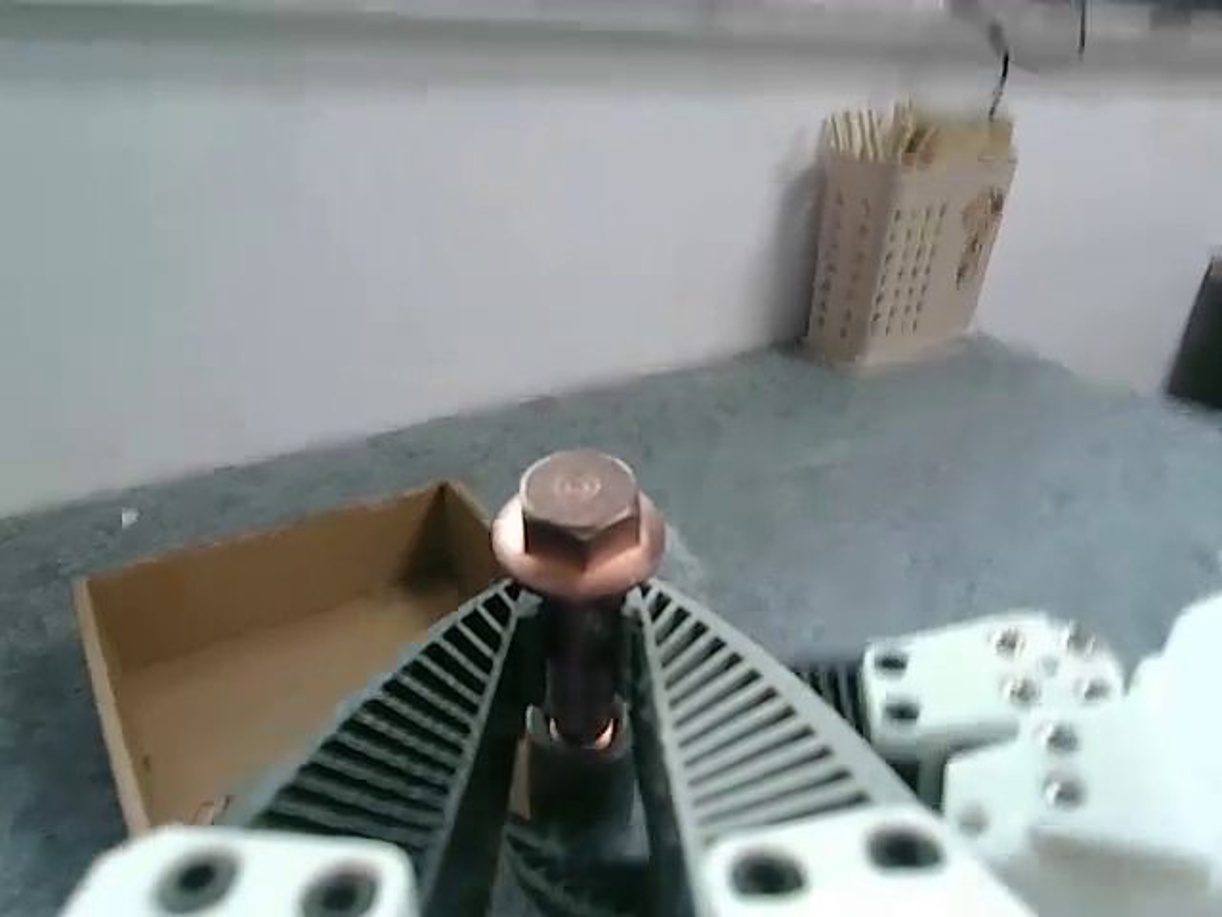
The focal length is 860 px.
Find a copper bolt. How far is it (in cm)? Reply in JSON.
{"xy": [577, 526], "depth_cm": 9.5}
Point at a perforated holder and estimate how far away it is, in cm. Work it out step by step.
Position in the image: (907, 230)
Opposite edges: (902, 358), (916, 169)
Size in the image = √((916 − 902)² + (358 − 169)²) = 190 px
Actual size ≈ 14.5 cm
Depth = focal length × actual size / size in the image = 860 × 14.5 / 190 = 65.6 cm
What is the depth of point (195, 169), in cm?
41.3
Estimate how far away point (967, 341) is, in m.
0.710
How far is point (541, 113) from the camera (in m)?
0.489
